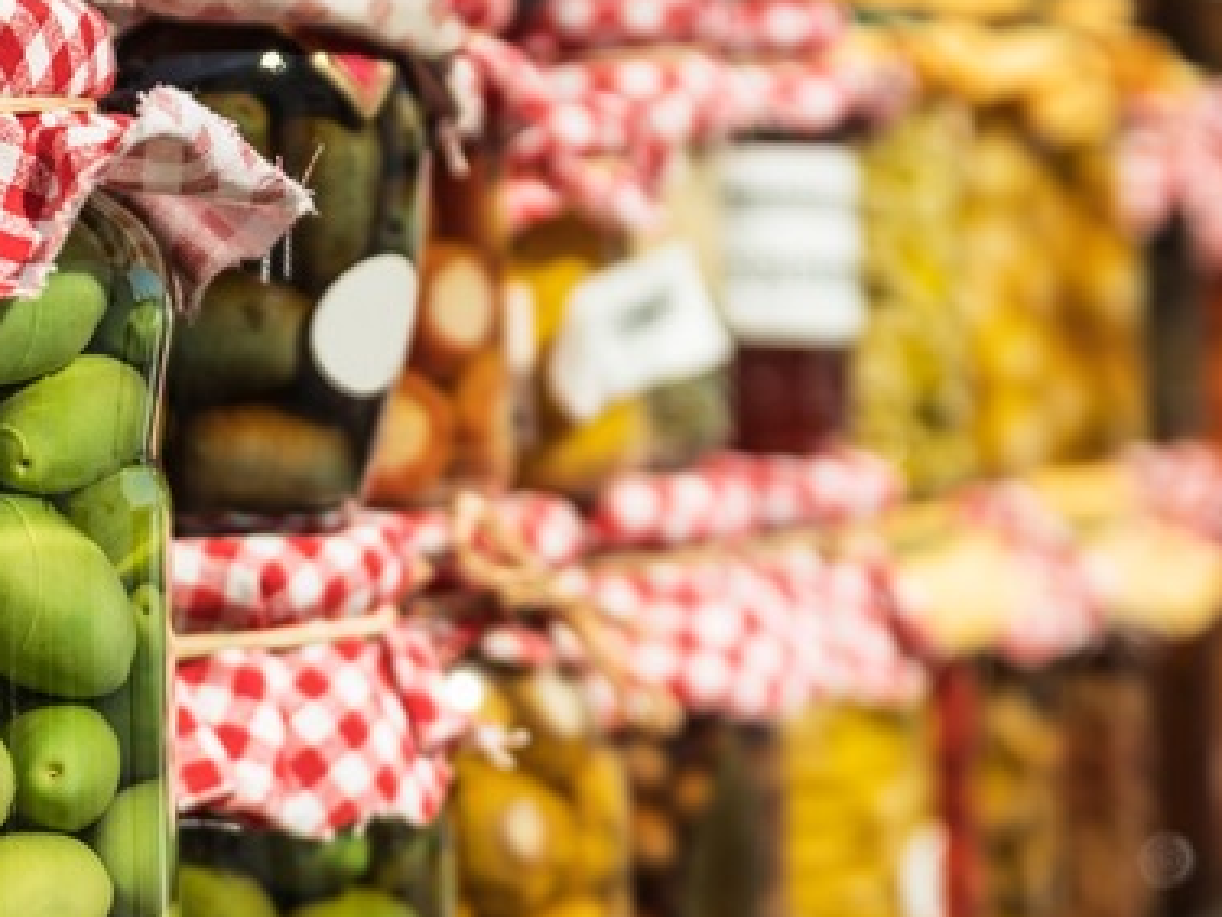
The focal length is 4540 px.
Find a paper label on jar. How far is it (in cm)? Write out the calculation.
Location: (794, 245)
Opposite edges: (781, 144), (804, 346)
Size in the image = √((804 − 781)² + (346 − 144)²) = 203 px
True size ≈ 4.8 cm
Distance from the camera = focal length × true size / size in the image = 4540 × 4.8 / 203 = 107.3 cm
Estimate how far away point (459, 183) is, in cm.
90.3
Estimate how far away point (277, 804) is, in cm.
82.4
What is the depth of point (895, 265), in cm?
115.0
